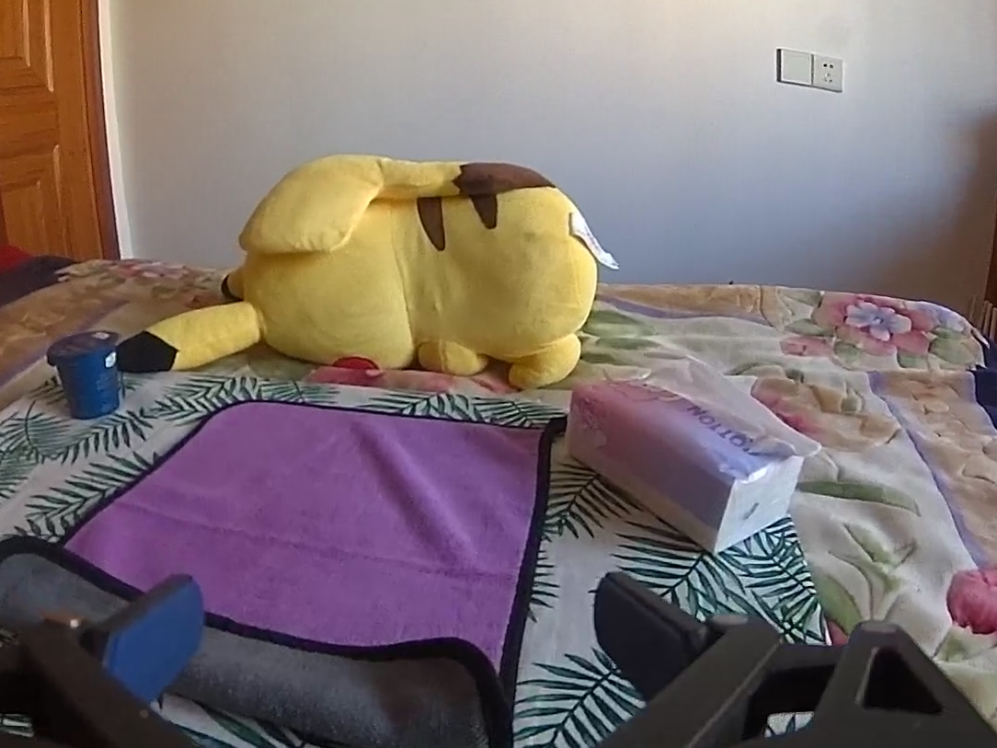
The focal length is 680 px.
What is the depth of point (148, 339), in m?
0.67
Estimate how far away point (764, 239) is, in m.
1.46
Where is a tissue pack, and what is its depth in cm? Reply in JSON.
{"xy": [685, 464], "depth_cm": 39.7}
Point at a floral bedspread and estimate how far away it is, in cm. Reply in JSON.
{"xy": [952, 482], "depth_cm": 46.5}
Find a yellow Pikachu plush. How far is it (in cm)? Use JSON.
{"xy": [418, 270], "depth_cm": 68.2}
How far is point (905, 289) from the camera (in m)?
1.37
